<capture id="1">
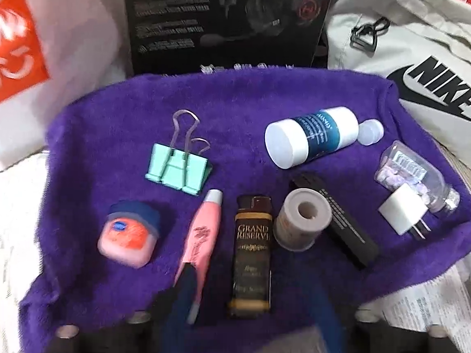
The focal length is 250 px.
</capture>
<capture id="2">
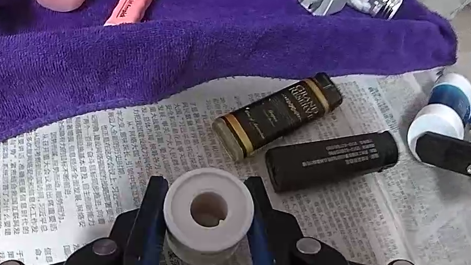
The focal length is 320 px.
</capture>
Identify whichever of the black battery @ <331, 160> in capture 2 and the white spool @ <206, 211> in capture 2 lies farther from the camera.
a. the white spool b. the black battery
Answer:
b. the black battery
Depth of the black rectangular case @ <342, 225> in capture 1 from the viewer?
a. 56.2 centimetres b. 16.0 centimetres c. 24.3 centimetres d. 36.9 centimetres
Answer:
b. 16.0 centimetres
